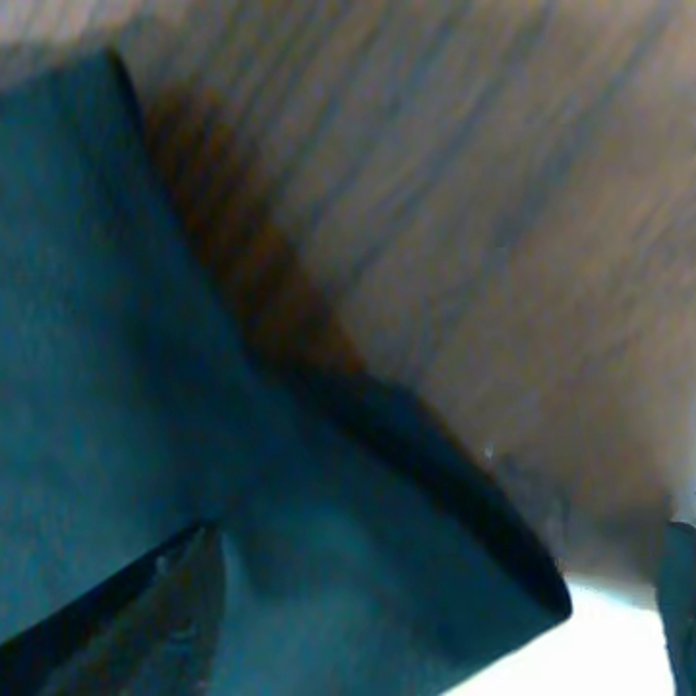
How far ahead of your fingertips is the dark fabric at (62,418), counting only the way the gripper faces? roughly 19 millimeters
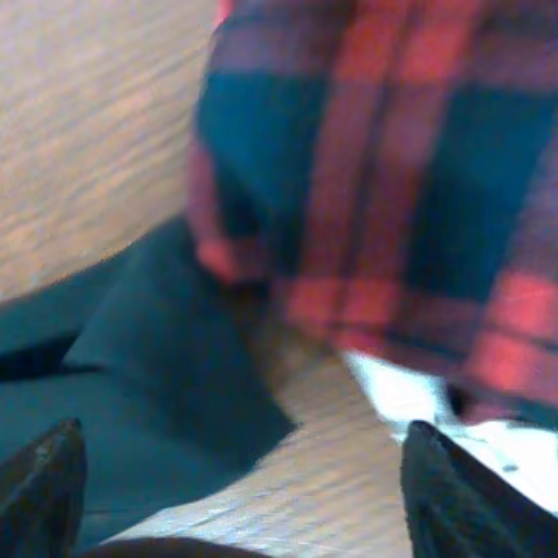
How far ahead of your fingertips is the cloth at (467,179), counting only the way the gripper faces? roughly 43 millimeters
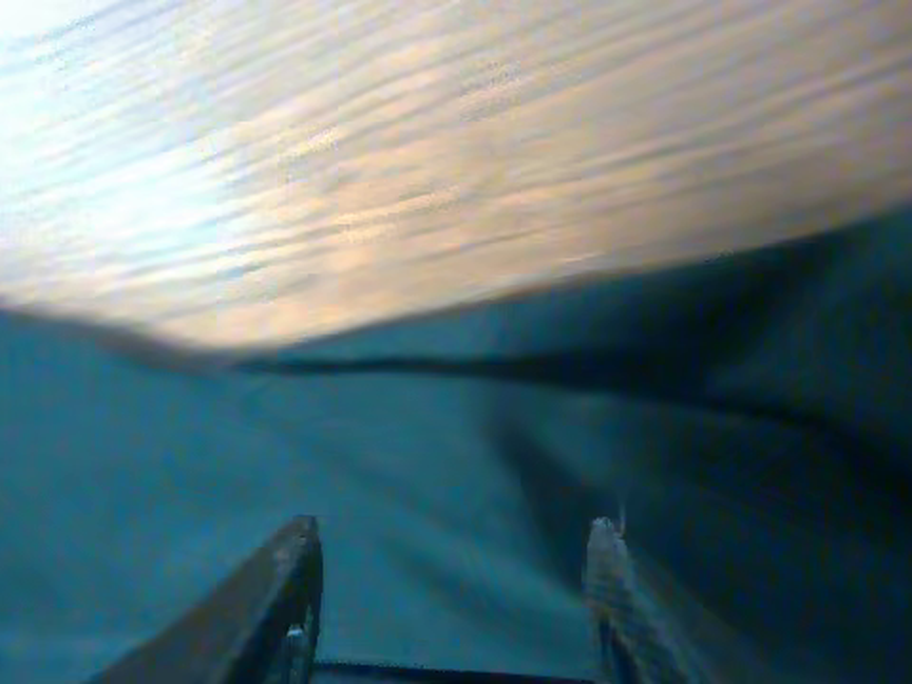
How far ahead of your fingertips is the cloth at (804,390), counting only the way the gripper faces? roughly 37 millimeters
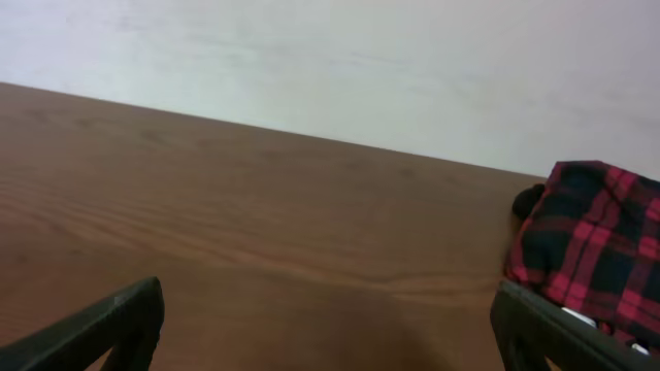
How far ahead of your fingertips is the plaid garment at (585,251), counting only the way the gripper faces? roughly 199 millimeters
